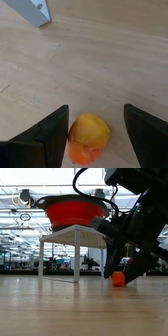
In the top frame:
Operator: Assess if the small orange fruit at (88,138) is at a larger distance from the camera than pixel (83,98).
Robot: no
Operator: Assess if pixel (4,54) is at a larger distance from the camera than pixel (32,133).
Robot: yes
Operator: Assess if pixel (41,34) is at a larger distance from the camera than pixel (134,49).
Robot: yes
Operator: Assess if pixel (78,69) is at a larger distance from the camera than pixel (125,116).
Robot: yes
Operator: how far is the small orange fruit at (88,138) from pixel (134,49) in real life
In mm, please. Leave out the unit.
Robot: 73
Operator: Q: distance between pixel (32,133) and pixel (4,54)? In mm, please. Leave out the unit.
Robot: 121
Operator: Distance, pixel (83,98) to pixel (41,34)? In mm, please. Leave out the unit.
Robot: 75
